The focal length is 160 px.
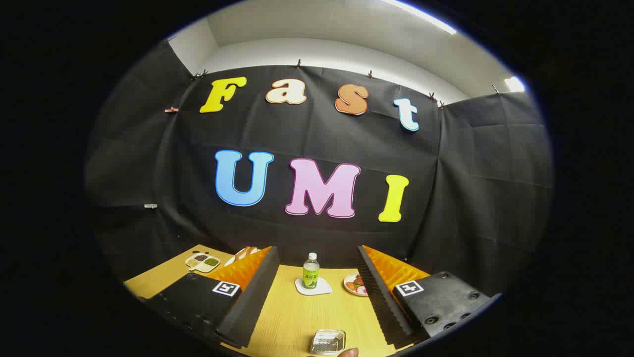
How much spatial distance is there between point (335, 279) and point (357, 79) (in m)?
1.408

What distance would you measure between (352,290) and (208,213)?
2.941 feet

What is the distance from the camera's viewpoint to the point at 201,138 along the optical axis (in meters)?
0.776

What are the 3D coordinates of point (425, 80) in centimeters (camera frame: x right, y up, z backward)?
(105.2, 121.4, -102.7)

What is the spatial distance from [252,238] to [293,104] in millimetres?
916

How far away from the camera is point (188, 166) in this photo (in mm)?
770

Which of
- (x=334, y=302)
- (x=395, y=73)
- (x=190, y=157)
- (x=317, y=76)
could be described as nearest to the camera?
(x=334, y=302)

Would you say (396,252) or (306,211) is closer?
(306,211)

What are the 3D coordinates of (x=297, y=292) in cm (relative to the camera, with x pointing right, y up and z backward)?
(-9.6, -50.2, -52.2)

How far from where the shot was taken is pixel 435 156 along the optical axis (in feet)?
3.271

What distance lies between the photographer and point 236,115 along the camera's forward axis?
0.800 metres

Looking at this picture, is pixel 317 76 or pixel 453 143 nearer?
pixel 317 76

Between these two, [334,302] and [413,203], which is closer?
[334,302]

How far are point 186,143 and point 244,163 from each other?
1.673ft

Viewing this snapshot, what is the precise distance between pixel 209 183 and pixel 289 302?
32.01 inches

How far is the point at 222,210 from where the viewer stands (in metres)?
0.798

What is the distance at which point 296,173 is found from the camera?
830 mm

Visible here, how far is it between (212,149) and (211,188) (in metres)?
0.262

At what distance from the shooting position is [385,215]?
0.907m

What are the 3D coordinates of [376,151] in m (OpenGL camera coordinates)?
(0.327, 0.228, -0.905)

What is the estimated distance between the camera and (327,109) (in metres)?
0.866

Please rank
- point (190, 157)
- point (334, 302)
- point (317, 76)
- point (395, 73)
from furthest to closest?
point (395, 73) → point (317, 76) → point (190, 157) → point (334, 302)

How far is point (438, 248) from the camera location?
0.886 m
